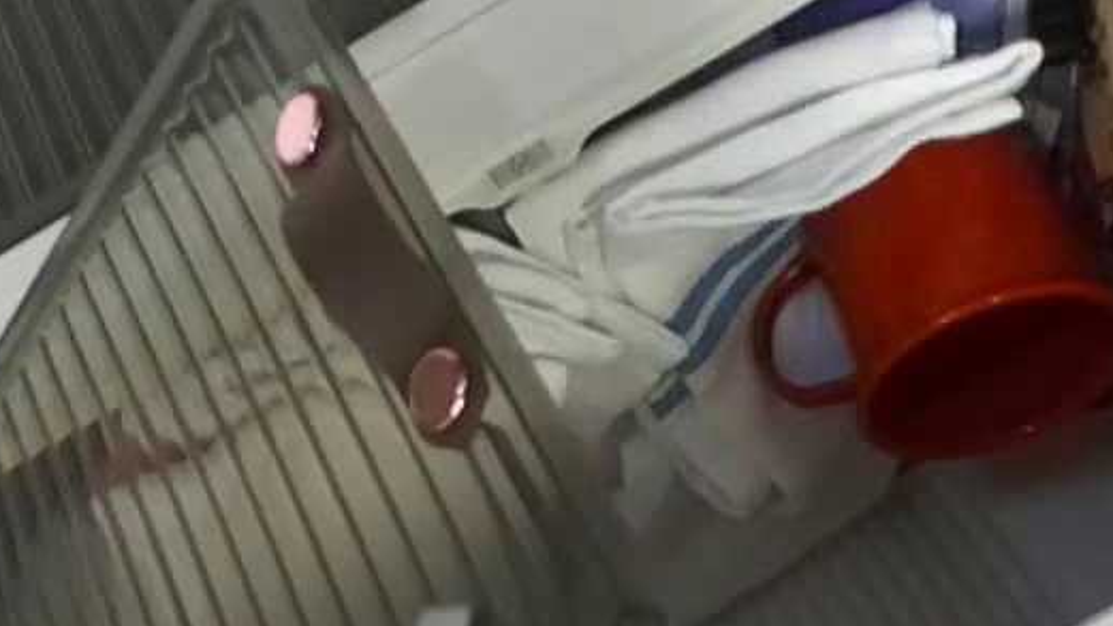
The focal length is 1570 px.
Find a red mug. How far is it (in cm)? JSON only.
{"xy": [953, 261], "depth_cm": 48.2}
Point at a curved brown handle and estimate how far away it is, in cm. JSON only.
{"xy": [782, 287], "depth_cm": 51.8}
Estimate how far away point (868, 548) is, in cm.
66.3
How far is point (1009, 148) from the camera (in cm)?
49.0
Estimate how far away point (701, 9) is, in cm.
45.2
